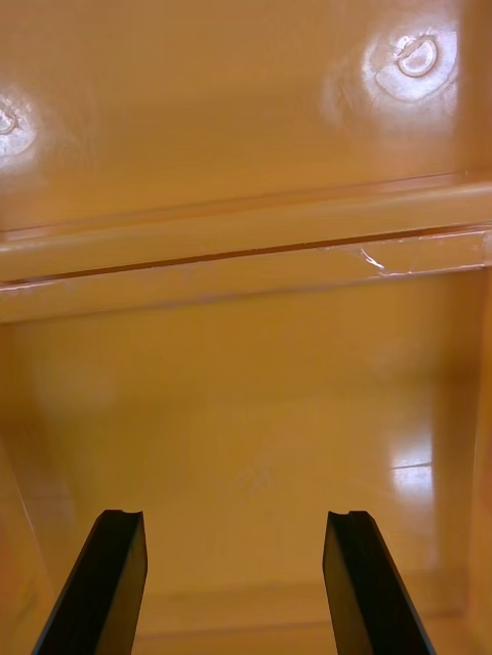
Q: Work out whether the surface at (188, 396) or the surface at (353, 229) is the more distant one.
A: The surface at (188, 396)
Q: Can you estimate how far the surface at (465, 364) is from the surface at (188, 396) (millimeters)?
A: About 169 mm
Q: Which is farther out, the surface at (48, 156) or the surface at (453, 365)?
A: The surface at (453, 365)
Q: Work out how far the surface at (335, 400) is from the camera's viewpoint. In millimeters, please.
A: About 248 mm
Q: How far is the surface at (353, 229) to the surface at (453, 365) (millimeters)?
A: About 137 mm
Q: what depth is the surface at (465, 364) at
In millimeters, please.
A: About 242 mm
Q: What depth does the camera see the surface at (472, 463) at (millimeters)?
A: About 262 mm
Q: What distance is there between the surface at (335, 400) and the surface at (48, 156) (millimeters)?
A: About 210 mm
